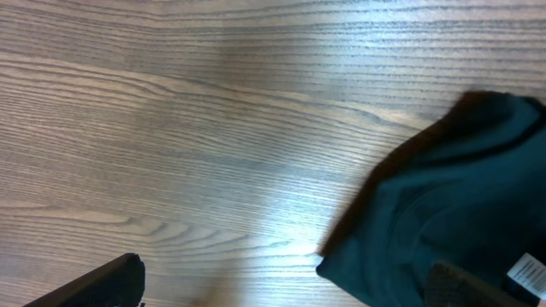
Operator: The black fabric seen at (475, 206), relative to the gripper: left side or right side?
Robot: right
Operator: right shift needed to reach the small white label?
Robot: yes
Operator: Robot, how far forward along the tool axis is the small white label from your fingertips, in inches?
Robot: 4.7 inches
